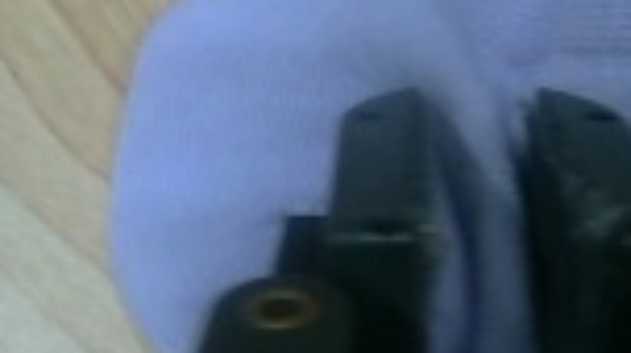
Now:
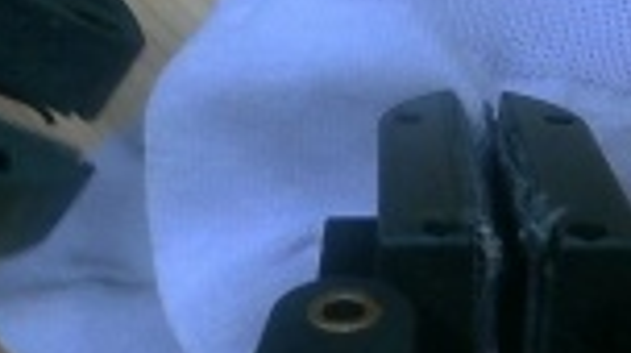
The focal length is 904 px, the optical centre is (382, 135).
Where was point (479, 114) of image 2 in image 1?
moved
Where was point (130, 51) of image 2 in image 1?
moved
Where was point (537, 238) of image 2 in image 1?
on the gripper
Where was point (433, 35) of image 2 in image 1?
moved
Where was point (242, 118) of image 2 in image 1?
moved
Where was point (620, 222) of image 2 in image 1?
on the gripper
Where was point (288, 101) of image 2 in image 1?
moved
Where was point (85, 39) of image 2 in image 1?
moved
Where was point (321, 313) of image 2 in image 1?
on the gripper
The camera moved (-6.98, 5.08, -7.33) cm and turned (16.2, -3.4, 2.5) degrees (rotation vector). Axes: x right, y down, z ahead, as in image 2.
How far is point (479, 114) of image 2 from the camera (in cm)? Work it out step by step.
Same point in image 1: it moved, so can't triangulate
Depth: about 9.9 cm
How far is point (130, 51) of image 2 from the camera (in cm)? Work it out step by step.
Same point in image 1: it moved, so can't triangulate
Depth: about 13.1 cm
